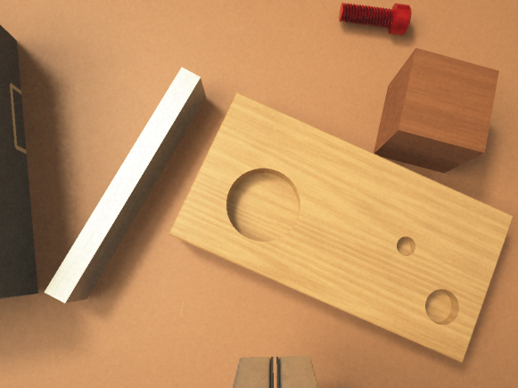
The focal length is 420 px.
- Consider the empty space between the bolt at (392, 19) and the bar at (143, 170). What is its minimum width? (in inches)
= 3
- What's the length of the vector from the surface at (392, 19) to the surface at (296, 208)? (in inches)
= 4
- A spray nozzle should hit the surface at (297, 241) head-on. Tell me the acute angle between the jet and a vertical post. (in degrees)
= 0
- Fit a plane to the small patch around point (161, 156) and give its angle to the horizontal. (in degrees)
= 90
